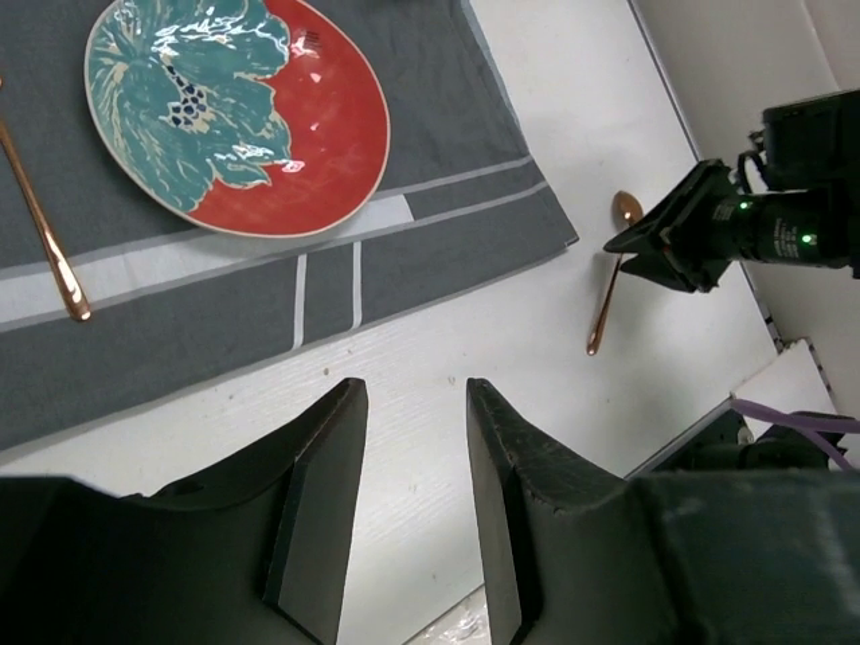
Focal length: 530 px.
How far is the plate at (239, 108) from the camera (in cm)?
38.0
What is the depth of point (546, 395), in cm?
49.2
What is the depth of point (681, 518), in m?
0.032
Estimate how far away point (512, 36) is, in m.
0.569
